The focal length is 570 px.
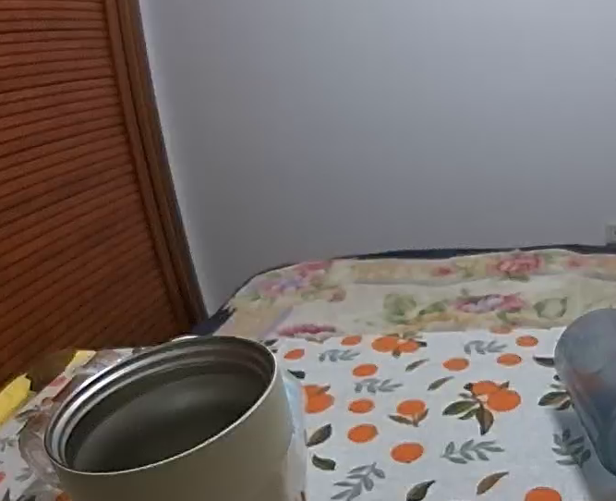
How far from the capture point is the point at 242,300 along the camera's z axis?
4.722ft

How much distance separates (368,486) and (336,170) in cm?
206.5

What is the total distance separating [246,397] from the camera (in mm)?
213

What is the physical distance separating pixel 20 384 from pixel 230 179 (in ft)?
5.982

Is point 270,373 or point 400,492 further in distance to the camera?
point 400,492

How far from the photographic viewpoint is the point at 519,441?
0.319 meters

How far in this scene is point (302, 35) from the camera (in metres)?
2.188

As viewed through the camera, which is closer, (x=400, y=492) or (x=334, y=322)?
(x=400, y=492)

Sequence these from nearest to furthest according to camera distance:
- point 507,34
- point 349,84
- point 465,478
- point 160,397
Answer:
point 160,397
point 465,478
point 507,34
point 349,84

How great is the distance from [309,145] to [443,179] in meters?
0.560

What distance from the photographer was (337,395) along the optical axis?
1.384 ft

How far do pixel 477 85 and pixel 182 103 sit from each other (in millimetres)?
1243

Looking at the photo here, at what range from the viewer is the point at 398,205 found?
2.290 meters

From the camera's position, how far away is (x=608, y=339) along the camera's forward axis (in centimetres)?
29.7

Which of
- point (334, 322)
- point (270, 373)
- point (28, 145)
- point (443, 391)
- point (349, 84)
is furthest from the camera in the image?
point (349, 84)

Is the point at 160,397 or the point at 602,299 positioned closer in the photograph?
the point at 160,397

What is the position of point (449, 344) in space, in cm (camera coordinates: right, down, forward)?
(11.8, 7.8, 46.3)

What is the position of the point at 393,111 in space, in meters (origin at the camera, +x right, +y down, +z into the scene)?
(0.318, -0.551, 2.176)

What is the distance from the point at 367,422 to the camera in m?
0.376

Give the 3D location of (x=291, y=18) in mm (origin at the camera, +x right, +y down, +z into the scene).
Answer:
(-97, -941, 2182)

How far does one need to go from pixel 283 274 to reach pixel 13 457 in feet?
3.791

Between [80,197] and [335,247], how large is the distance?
4.541 feet

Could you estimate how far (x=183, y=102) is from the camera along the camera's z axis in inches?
95.96
